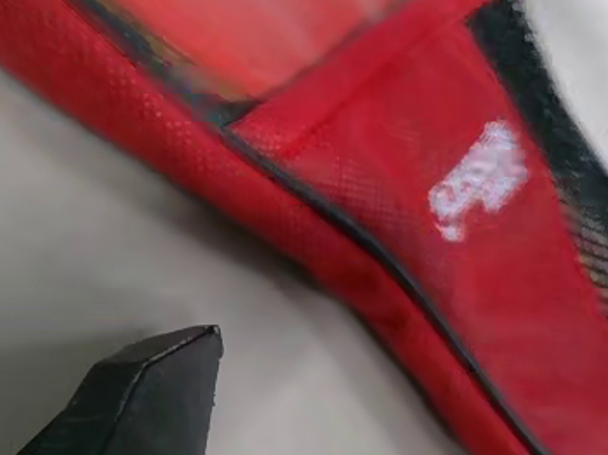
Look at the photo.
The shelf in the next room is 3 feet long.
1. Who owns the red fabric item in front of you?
I can't tell who owns it from this photo.
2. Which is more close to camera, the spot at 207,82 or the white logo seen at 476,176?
Closer: the spot at 207,82
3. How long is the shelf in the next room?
3 feet
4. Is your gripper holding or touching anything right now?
No, the visible dark fingertip isn't holding or touching anything that I can see.
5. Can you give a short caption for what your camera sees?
A red fabric item with dark trim and a white mark lies on a pale surface, near a dark gripper tip.
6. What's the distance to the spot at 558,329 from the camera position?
159 millimetres or so.
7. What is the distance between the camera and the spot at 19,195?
The camera is 98 millimetres from the spot at 19,195.
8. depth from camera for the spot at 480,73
Around 168 millimetres.
